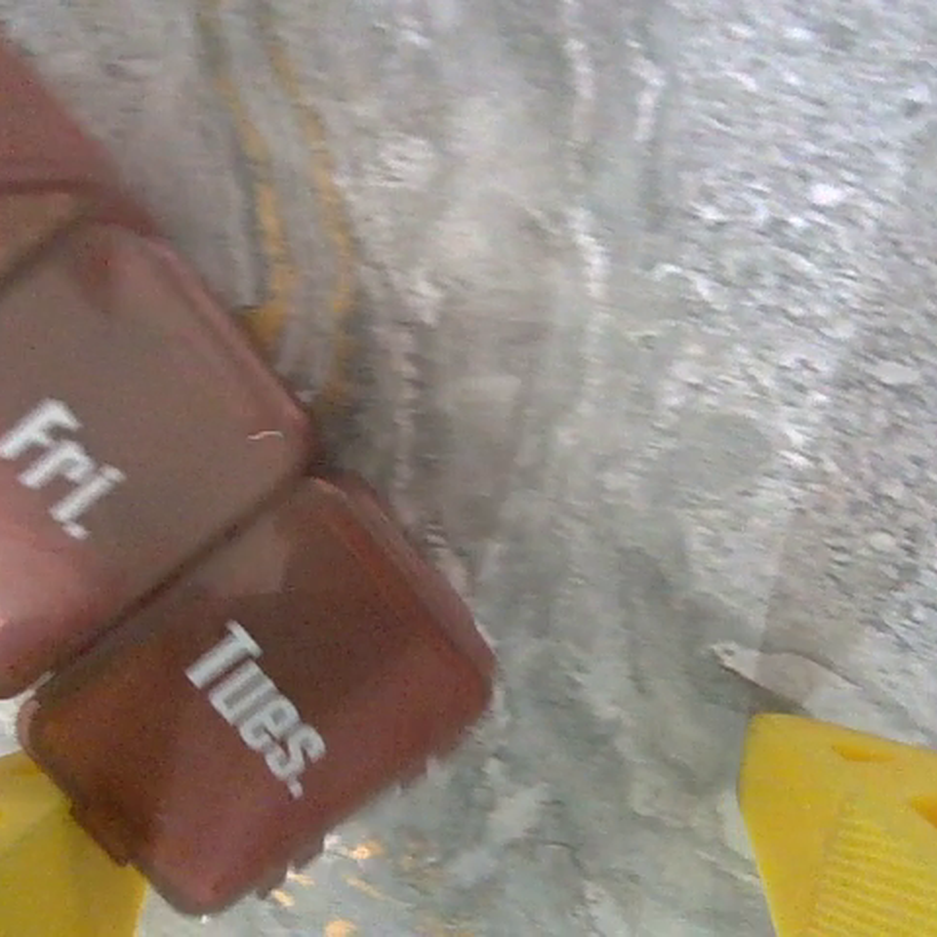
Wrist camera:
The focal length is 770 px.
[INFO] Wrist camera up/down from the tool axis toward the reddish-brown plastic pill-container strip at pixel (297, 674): Up
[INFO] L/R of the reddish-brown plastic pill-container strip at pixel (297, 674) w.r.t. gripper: Left
